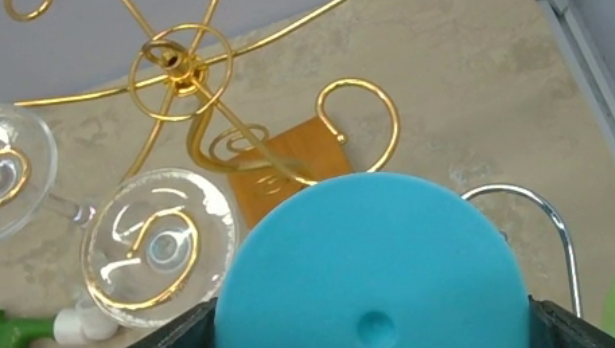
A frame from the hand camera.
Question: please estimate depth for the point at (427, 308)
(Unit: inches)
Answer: Roughly 5.1 in

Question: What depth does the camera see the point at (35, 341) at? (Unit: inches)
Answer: Roughly 25.2 in

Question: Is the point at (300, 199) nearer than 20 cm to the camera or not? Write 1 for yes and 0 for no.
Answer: 1

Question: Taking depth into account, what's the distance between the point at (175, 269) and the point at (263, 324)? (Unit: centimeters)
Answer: Roughly 12.8 cm

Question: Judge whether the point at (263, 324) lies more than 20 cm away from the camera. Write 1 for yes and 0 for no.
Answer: 0

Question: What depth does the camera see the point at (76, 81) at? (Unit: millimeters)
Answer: Roughly 731 mm

